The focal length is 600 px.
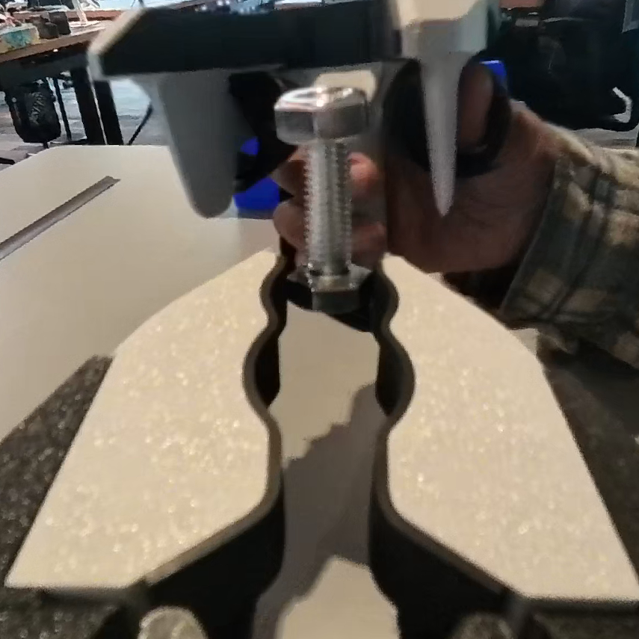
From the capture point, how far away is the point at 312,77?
0.737 ft

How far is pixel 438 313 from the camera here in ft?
0.347

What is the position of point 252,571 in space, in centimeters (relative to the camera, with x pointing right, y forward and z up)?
(-0.8, 7.3, -3.0)

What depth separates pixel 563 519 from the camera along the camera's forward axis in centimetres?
7.1

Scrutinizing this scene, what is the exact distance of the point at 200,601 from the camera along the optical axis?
0.224 feet

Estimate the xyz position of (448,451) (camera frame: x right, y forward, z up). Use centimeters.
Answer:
(1.7, 7.9, -1.7)

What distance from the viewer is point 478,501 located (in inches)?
2.87

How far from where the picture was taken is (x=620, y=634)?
0.197ft

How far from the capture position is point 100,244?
55.1 cm

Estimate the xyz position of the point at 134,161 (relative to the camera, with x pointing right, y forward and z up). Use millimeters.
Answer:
(-236, 774, 202)

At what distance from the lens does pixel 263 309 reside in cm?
10.6

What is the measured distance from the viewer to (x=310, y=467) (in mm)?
295
